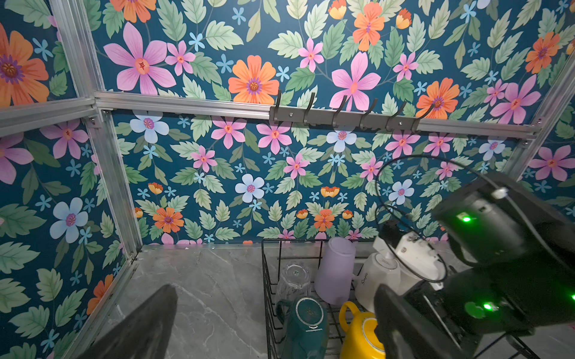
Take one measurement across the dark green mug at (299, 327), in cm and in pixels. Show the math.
Actual span: about 7.4 cm
Edges: (283, 329), (328, 326)
Span in pixels = sqrt((328 - 283)^2 + (329 - 326)^2) = 45 px
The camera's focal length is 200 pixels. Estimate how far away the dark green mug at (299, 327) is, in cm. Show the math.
Depth = focal length * actual span / span in pixels = 200 * 7.4 / 45 = 32.9 cm
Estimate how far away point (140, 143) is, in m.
0.506
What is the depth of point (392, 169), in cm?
63.2
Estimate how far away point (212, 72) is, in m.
0.456
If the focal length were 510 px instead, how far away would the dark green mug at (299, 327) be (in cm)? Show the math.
Depth = focal length * actual span / span in pixels = 510 * 7.4 / 45 = 83.9 cm
